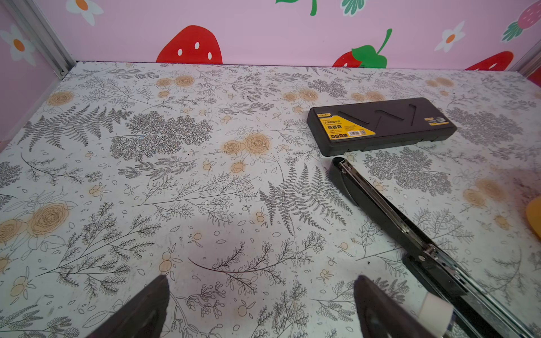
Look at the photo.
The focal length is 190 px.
The up/down offset of the yellow label near <341, 129> from the tool axis, in the end effector's frame, is 1.5 centimeters up.
Depth-wise, along the approach, the yellow label near <341, 129> lies in front of the fingers by 24.1 centimeters.
The arm's lateral step to align the jaws with the yellow label near <341, 129> is 13.0 centimeters right.
